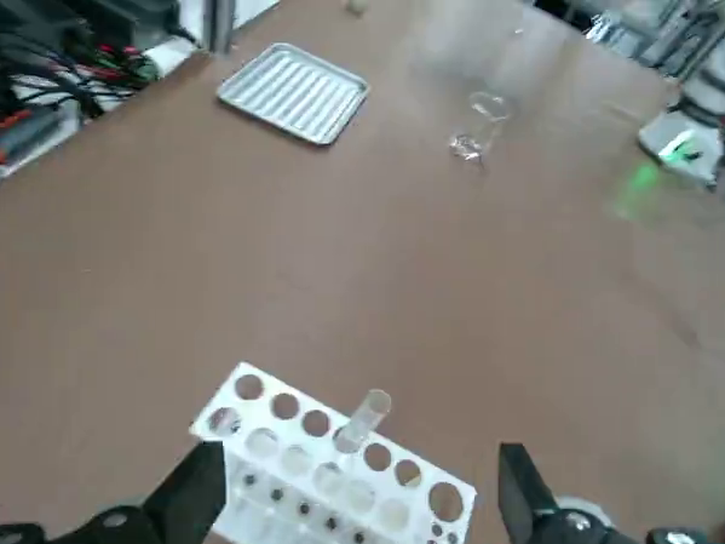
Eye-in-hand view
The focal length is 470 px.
[request] Measured only along the gripper's pointing direction, how far away from the fingertips is the test tube at 361,421? No need to be exact.
[reply] 177 millimeters.
[request] Tell me the sideways distance I'd have to cover to line up with the test tube at 361,421. No need to be exact.
[reply] 15 millimeters to the left.
